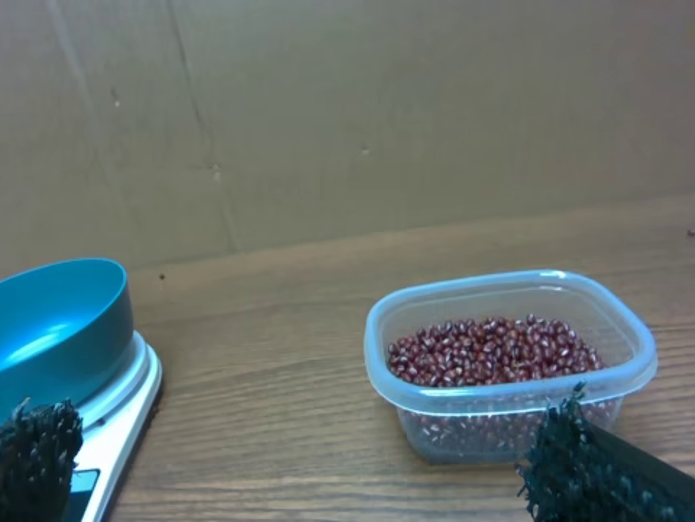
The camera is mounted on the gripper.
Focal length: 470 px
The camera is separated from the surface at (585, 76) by 54.9 centimeters.
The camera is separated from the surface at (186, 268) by 61.5 centimeters.
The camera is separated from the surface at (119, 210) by 61.1 centimeters.
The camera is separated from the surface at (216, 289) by 55.0 centimeters.
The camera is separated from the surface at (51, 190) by 59.7 centimeters.
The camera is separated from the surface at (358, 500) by 28.3 centimeters.
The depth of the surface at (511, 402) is 24.8 centimeters.
